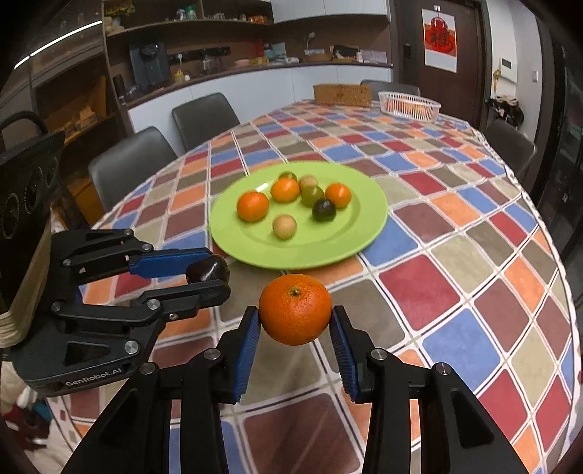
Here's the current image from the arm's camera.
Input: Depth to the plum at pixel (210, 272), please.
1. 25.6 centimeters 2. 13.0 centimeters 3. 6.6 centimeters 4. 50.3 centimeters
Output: 2.
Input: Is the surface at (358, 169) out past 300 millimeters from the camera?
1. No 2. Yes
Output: 2.
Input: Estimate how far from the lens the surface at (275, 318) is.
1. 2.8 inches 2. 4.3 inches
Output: 2.
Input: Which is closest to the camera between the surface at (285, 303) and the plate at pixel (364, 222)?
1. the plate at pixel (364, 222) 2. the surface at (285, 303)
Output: 2.
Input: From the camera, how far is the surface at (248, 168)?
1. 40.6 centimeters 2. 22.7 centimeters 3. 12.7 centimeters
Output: 1.
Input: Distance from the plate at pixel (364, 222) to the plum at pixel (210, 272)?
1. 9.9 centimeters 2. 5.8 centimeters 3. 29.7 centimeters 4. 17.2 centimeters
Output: 4.
